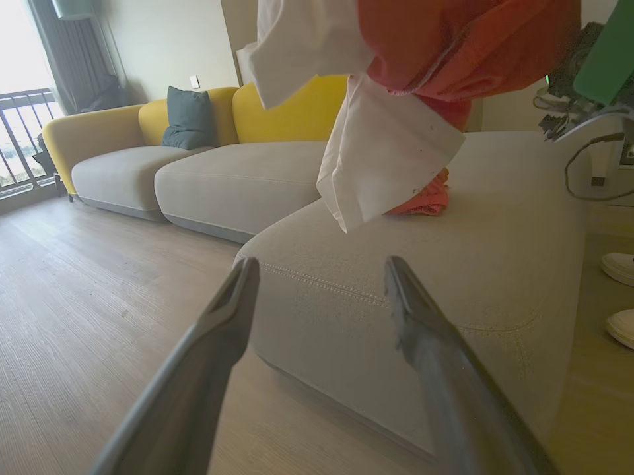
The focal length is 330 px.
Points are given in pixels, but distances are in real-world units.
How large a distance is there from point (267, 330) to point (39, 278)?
1.458 meters

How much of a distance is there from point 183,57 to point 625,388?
3026 mm

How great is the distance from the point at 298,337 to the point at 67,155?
8.890ft

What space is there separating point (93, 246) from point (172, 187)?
599 millimetres

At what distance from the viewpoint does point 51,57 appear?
9.460ft

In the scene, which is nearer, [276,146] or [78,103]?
[276,146]

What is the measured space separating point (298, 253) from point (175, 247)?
120.4cm

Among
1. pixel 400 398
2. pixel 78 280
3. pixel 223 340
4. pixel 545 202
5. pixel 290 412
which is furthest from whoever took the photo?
pixel 78 280

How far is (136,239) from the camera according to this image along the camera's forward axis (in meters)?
1.739

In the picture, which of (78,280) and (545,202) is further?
(78,280)

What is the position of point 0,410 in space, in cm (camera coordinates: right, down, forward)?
(-79.8, 43.7, 81.4)

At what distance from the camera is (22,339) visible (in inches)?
42.63

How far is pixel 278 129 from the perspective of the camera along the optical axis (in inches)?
68.08

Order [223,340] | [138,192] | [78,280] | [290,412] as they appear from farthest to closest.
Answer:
[138,192] > [78,280] > [290,412] > [223,340]

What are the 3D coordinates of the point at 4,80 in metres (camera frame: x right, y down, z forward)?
(-2.783, -1.397, 2.814)

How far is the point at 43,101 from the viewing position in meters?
3.034

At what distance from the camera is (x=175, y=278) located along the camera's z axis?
129.9 centimetres

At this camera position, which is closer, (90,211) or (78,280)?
(78,280)

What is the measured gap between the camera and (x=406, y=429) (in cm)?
47.0

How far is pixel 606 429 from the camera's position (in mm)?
543

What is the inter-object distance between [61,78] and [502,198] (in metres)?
3.871

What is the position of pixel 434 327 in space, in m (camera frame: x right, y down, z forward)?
(0.028, 0.021, 0.075)

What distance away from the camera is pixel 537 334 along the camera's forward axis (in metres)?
0.366
